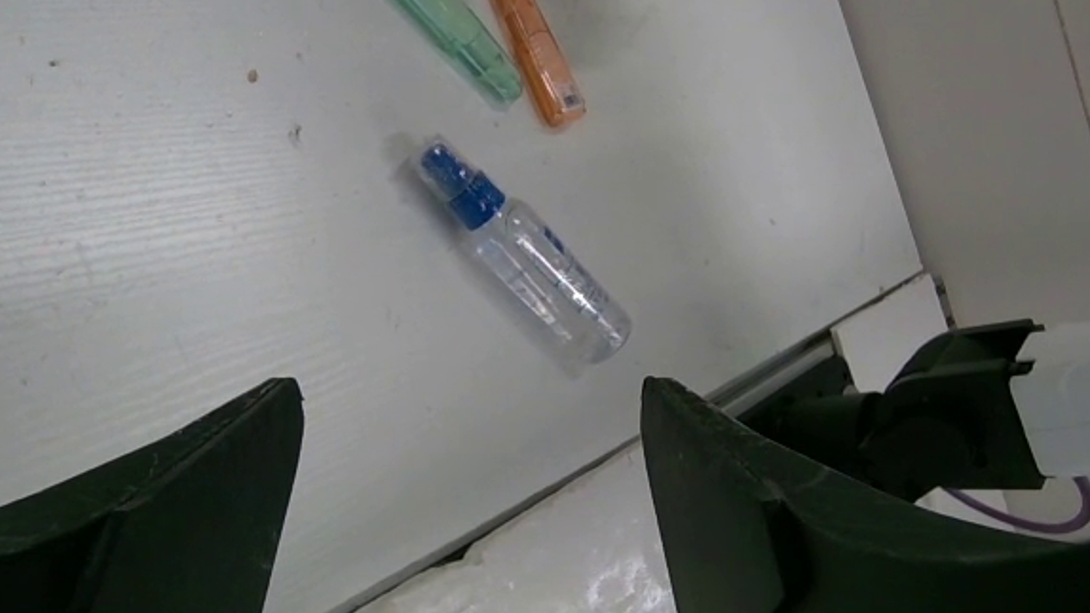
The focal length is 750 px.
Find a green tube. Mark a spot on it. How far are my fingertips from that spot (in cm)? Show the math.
Where the fingertips would meet: at (466, 393), depth: about 14.9 cm
Green tube: at (449, 25), depth: about 35.2 cm
Ahead = object depth - fingertip depth = 35.2 - 14.9 = 20.3 cm
Right of the fingertips: about -1.6 cm
Down from the fingertips: about -15.2 cm
Total distance = sqrt(ahead^2 + right^2 + down^2) = sqrt(20.3^2 + (-1.6)^2 + (-15.2)^2) = 25.4 cm
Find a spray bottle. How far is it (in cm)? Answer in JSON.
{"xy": [521, 255], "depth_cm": 33.7}
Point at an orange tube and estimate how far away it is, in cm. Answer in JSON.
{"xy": [536, 48], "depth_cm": 38.4}
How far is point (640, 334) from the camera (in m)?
0.410
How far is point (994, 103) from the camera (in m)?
0.603
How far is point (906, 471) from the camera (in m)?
0.371
